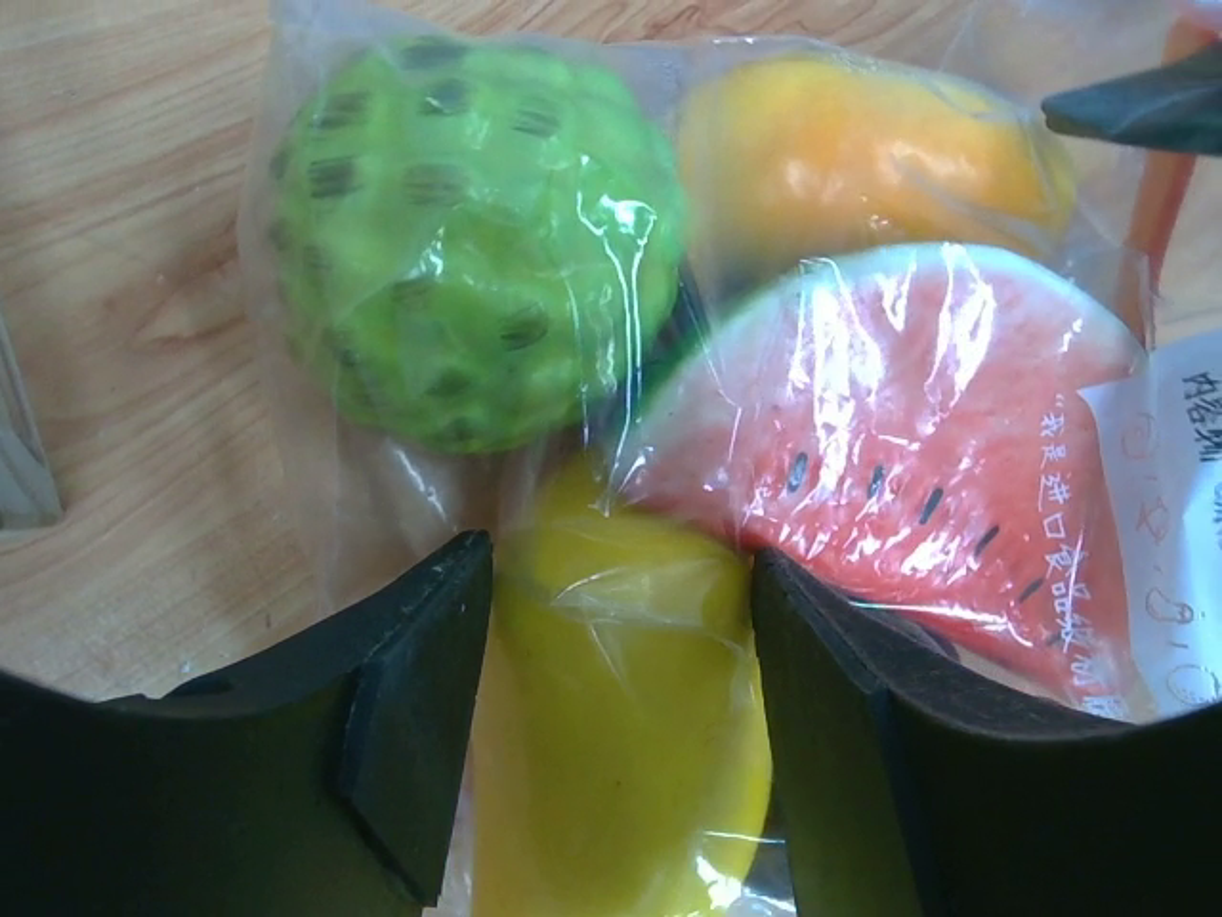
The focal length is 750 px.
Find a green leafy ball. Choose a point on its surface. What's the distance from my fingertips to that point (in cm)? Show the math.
Where the fingertips would meet: pixel (619, 558), depth ≈ 14.9 cm
Green leafy ball: pixel (478, 228), depth ≈ 11.6 cm
Forward = object depth − fingertip depth = 11.6 − 14.9 = -3.3 cm
Right of the fingertips ≈ -2.2 cm
Down from the fingertips ≈ -5.5 cm
Straight-line distance = √(forward² + right² + down²) = √((-3.3)² + (-2.2)² + (-5.5)²) = 6.8 cm
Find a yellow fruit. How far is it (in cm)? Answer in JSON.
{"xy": [625, 763], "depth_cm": 12.8}
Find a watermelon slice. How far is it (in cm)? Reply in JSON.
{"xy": [881, 421], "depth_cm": 14.4}
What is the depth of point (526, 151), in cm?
11.7
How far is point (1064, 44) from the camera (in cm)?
30.1
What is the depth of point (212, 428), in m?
0.16
